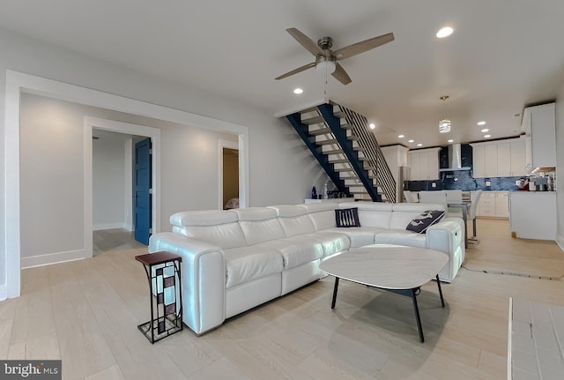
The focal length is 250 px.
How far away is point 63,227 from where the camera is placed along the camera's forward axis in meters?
3.88

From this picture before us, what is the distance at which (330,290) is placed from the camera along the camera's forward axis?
8.91ft

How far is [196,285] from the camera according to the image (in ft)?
6.09

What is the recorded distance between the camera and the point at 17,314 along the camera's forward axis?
2.18m

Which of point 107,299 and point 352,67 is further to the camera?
point 352,67

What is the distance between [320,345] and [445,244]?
6.39ft

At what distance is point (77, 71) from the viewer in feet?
9.47

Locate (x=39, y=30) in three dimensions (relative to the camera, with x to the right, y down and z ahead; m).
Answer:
(-2.40, -1.57, 2.49)

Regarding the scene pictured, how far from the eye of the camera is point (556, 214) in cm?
476

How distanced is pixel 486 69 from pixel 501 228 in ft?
16.3

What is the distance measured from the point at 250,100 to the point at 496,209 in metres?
8.66

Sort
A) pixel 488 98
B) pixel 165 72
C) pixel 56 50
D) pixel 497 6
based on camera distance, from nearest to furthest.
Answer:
pixel 497 6 < pixel 56 50 < pixel 165 72 < pixel 488 98

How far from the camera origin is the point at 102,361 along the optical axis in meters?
1.59

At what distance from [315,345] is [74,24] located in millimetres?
3523

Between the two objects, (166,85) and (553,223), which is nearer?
(166,85)

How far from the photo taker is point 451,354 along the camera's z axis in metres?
1.64

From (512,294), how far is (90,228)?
5.66 metres

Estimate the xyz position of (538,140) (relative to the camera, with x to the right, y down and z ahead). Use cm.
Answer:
(477, -92, 467)

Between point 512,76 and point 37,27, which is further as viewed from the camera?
point 512,76

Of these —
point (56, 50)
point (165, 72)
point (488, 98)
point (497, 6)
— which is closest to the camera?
point (497, 6)

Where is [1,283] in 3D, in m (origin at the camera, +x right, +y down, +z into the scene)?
(-2.76, 0.92, 2.47)

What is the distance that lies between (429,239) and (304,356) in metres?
2.11

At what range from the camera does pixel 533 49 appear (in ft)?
9.40
